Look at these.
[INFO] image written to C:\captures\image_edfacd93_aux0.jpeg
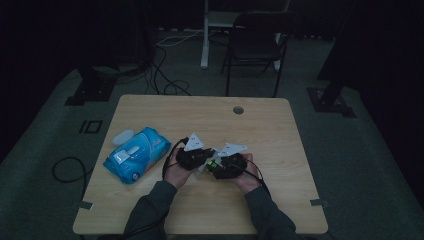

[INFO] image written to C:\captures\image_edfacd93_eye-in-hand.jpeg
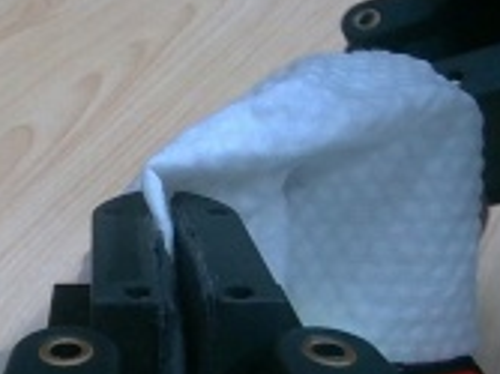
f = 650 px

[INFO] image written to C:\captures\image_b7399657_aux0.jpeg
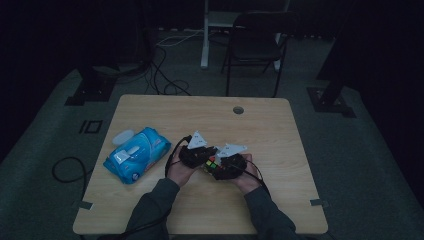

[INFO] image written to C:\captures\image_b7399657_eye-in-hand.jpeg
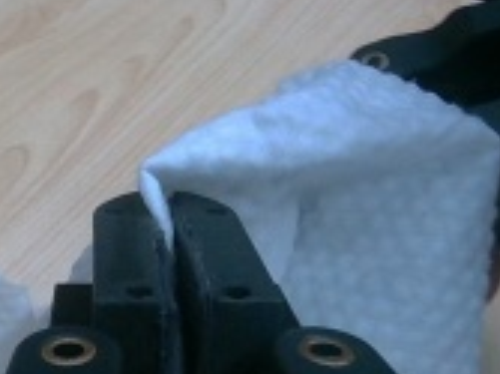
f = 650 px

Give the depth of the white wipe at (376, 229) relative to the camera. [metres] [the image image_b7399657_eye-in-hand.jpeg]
Around 0.109 m
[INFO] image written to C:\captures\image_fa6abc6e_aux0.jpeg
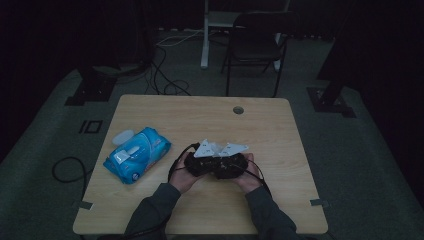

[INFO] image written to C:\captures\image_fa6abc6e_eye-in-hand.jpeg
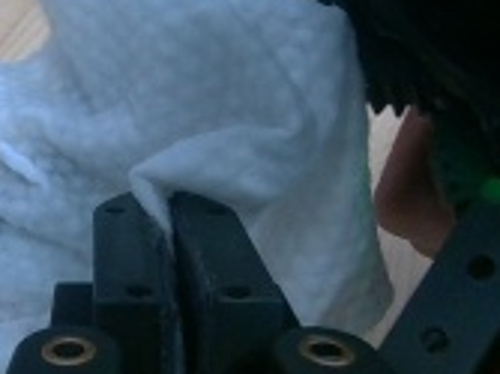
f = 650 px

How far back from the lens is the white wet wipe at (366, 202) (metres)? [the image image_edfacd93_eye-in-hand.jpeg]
Around 0.108 m
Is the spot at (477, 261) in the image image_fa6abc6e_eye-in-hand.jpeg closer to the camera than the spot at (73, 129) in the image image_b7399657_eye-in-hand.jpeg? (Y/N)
Y
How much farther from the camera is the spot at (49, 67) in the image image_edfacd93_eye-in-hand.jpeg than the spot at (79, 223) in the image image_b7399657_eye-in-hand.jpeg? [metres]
0.058 m
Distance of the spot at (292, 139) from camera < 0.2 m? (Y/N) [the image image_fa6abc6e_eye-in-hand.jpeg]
Y
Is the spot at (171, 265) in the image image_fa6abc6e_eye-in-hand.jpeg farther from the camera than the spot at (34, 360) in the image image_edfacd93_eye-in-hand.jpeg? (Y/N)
Y
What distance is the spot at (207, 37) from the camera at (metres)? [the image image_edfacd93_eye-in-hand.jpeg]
Around 0.341 m
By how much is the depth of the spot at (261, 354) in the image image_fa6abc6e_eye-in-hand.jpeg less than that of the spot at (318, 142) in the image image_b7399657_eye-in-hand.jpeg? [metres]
0.028 m
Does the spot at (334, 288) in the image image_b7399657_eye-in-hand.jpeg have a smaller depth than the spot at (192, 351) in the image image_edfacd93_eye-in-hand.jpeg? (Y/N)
N
